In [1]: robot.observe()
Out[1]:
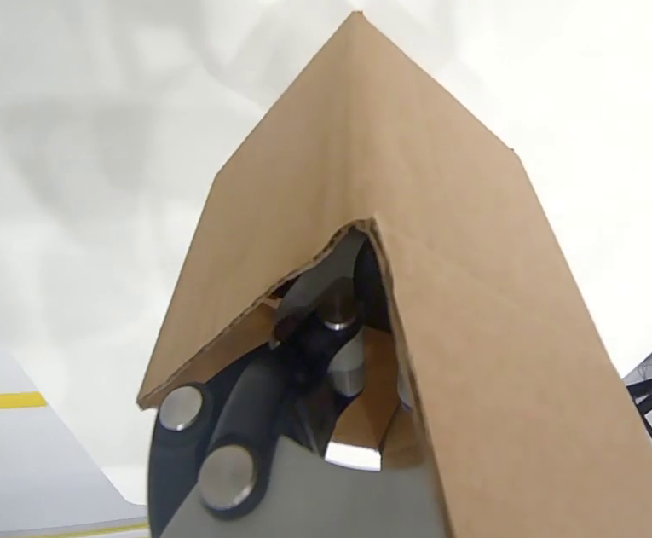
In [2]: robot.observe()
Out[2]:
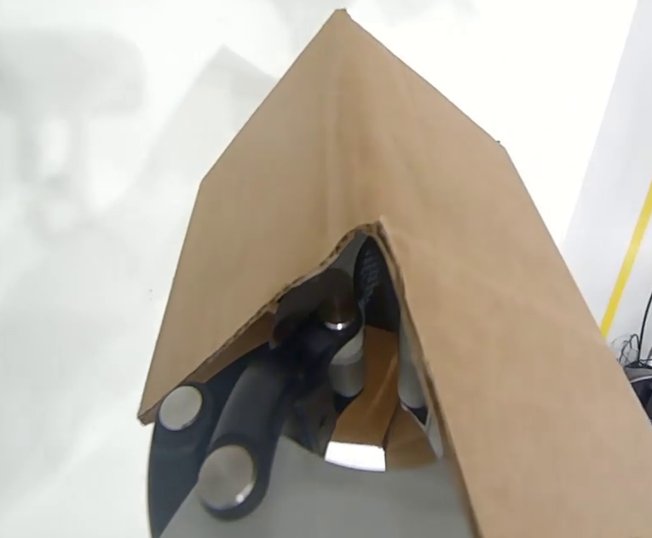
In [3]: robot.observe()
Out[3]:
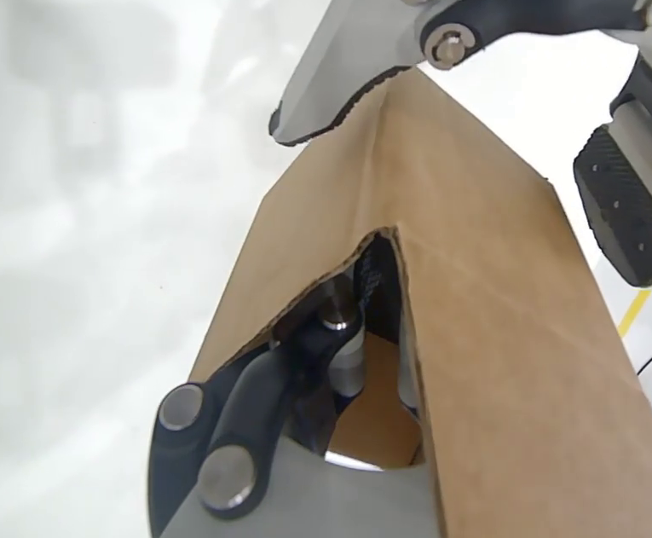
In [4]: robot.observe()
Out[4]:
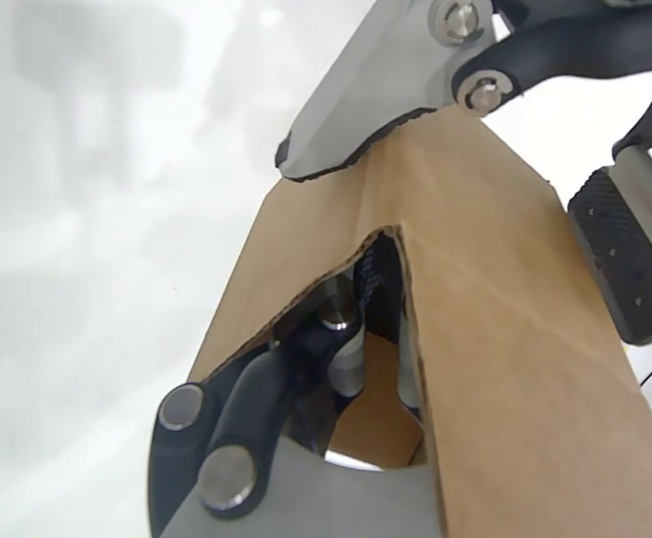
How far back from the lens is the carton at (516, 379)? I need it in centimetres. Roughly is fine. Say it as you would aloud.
Six centimetres.
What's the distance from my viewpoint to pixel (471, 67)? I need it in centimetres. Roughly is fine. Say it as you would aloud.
Six centimetres.
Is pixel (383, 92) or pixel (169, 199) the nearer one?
Pixel (383, 92).
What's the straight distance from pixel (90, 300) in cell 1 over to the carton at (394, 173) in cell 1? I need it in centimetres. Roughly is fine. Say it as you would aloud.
Twenty-six centimetres.
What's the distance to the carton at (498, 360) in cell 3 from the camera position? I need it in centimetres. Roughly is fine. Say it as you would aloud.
Six centimetres.
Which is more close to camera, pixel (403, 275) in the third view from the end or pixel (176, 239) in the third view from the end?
Pixel (403, 275) in the third view from the end.
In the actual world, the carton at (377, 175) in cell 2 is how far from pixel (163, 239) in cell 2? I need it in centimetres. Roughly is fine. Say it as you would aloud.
Twenty-two centimetres.
